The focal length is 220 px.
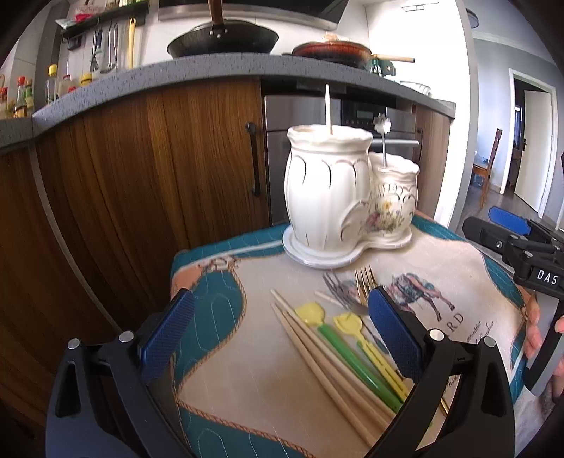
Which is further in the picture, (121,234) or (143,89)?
(121,234)

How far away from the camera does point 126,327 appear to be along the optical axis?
1.398 feet

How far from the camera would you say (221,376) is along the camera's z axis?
140 mm

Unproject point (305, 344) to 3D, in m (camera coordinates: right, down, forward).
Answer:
(0.022, 0.097, 0.167)

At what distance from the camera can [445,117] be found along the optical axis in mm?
709

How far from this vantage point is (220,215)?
1.426ft

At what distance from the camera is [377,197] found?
0.688ft

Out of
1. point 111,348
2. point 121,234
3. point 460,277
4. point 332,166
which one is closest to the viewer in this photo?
point 111,348

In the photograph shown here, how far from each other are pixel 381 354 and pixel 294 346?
77mm

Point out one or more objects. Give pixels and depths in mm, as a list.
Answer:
- green plastic spoon (347, 356): 151 mm
- yellow plastic spoon (374, 352): 148 mm

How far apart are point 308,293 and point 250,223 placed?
0.287m

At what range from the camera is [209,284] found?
22.6 centimetres

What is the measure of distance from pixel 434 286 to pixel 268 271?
0.202 m

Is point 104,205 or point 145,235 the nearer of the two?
point 104,205

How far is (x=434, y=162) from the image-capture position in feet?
2.594

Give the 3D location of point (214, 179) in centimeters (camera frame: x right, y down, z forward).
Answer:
(-12.3, -9.9, 39.4)

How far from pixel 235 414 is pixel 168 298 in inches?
16.50

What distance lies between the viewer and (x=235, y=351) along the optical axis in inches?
6.34
